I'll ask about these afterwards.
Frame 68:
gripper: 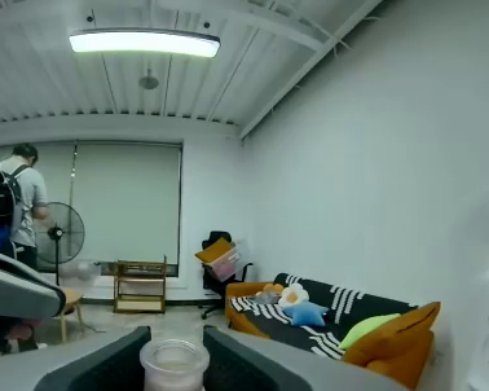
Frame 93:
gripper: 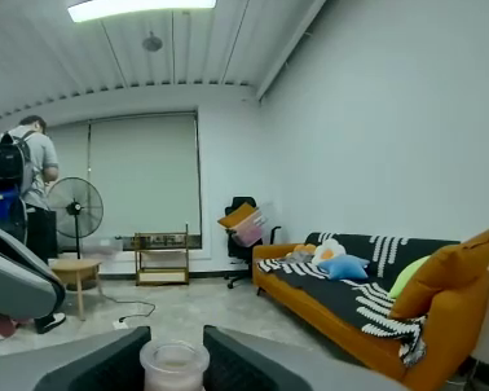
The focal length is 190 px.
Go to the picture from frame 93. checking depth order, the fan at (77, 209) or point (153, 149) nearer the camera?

The fan at (77, 209)

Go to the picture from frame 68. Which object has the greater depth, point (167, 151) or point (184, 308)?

Point (167, 151)

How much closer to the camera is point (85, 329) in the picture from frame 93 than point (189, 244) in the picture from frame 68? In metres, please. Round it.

1.9 metres

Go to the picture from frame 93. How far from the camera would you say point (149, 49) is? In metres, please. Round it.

Around 2.1 metres

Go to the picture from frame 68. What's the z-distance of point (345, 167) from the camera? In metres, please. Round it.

Around 1.8 metres

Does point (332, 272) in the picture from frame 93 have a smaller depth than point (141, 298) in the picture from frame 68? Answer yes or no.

Yes

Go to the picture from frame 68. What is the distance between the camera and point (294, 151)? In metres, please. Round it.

Around 2.5 metres

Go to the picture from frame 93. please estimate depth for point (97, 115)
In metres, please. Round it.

Around 2.5 metres

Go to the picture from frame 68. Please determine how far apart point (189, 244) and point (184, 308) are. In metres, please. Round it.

Around 1.0 metres

